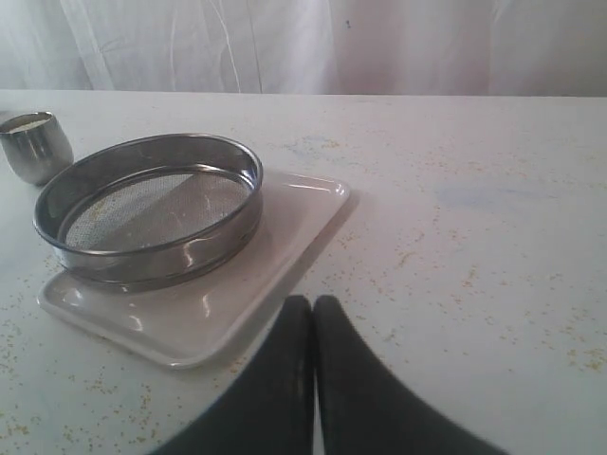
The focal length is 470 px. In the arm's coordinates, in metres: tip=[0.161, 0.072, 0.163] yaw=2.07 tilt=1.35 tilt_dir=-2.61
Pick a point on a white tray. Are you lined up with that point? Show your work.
White tray: pixel (236, 294)
Where the gripper would land if lowered vertically: below the picture
Offset right in the picture ≈ -0.069 m
Offset up in the picture ≈ 0.196 m
Picture right, in the arm's axes = (cos(yaw), sin(yaw)) = (cos(2.07), sin(2.07)) = (-0.479, 0.878)
Picture up, in the arm's axes = (-sin(yaw), cos(yaw)) = (-0.878, -0.479)
Move = offset right × picture right + offset up × picture up = -0.069 × (-0.479, 0.878) + 0.196 × (-0.878, -0.479) = (-0.139, -0.154) m
Target = tip + move = (0.161, 0.072) + (-0.139, -0.154) = (0.022, -0.082) m
Length of the move = √((-0.139)² + (-0.154)²) = 0.207 m
Lined up (within 0.02 m)? 0.207 ≥ 0.02, so no
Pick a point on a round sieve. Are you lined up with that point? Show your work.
Round sieve: pixel (150, 209)
Where the gripper would land if lowered vertically: below the picture
Offset right in the picture ≈ -0.176 m
Offset up in the picture ≈ 0.334 m
Picture right, in the arm's axes = (cos(yaw), sin(yaw)) = (cos(2.07), sin(2.07)) = (-0.479, 0.878)
Picture up, in the arm's axes = (-sin(yaw), cos(yaw)) = (-0.878, -0.479)
Move = offset right × picture right + offset up × picture up = -0.176 × (-0.479, 0.878) + 0.334 × (-0.878, -0.479) = (-0.209, -0.315) m
Target = tip + move = (0.161, 0.072) + (-0.209, -0.315) = (-0.048, -0.243) m
Length of the move = √((-0.209)² + (-0.315)²) = 0.378 m
Lined up (within 0.02 m)? 0.378 ≥ 0.02, so no
